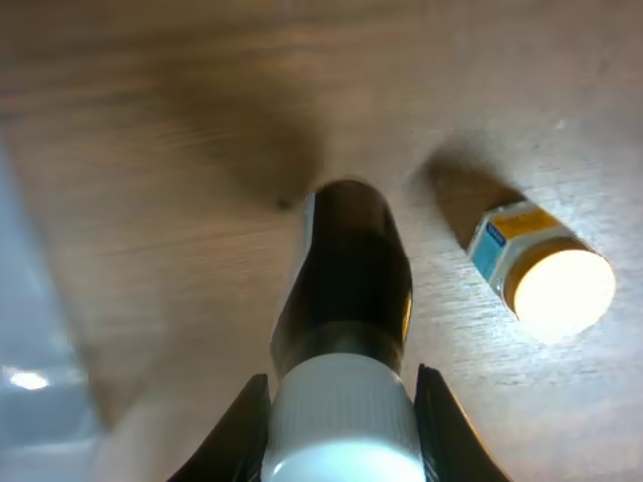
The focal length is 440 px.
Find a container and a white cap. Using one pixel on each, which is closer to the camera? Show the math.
Container: pixel (545, 273), depth ~ 16.5 cm
White cap: pixel (343, 437), depth ~ 6.8 cm
Comparison: 6.8 < 16.5
Answer: white cap
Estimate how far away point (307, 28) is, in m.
0.172
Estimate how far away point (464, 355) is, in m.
0.244
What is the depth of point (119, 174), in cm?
19.5
